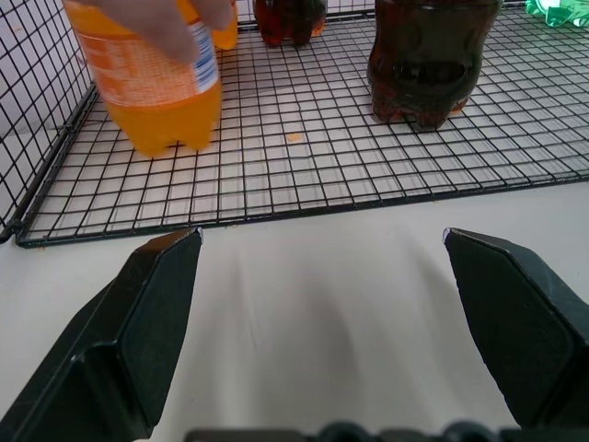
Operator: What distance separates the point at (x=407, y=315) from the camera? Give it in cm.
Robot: 13.4cm
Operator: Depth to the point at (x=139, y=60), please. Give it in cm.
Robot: 16.5cm
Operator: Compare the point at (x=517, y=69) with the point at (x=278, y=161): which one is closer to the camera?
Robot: the point at (x=278, y=161)
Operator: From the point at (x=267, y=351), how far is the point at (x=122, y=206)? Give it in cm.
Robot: 11.1cm
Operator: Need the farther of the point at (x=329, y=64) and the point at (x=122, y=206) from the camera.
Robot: the point at (x=329, y=64)
